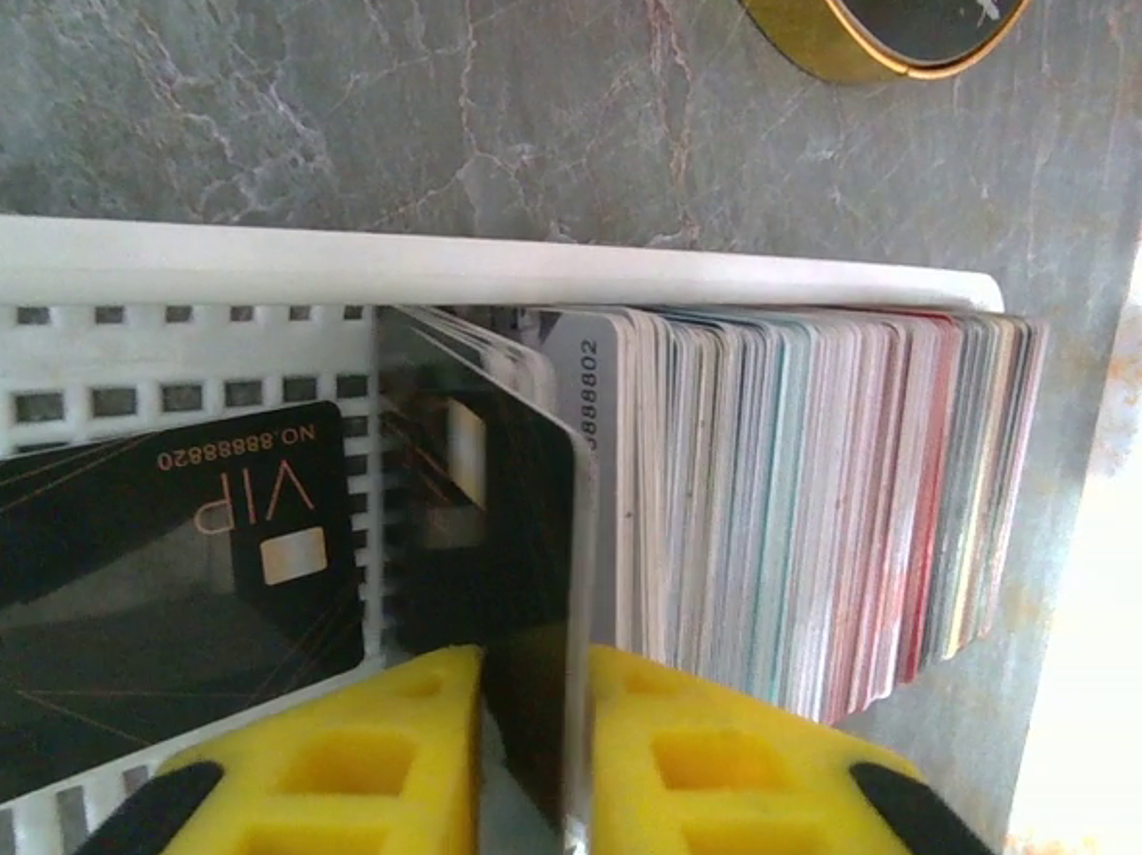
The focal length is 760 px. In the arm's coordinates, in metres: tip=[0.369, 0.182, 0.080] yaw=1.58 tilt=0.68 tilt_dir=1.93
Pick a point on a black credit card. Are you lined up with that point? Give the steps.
Black credit card: at (508, 519)
Spot straight below the gripper: (427, 597)
Gap right in the image ≈ -0.006 m (as if seen from straight overhead; perspective puts the point's pixel right of the landing spot)
Gap up in the image ≈ 0.023 m
Image right, in the arm's axes = (cos(yaw), sin(yaw)) = (cos(1.58), sin(1.58)) = (-0.009, 1.000)
Image up, in the arm's axes = (-sin(yaw), cos(yaw)) = (-1.000, -0.009)
Move = gap right * image right + gap up * image up = -0.006 * (-0.009, 1.000) + 0.023 * (-1.000, -0.009) = (-0.023, -0.006) m
Target = tip + move = (0.369, 0.182) + (-0.023, -0.006) = (0.346, 0.176) m
Distance to move = sqrt((-0.023)^2 + (-0.006)^2) = 0.024 m
Lined up (within 0.02 m)? 0.024 >= 0.02, so no
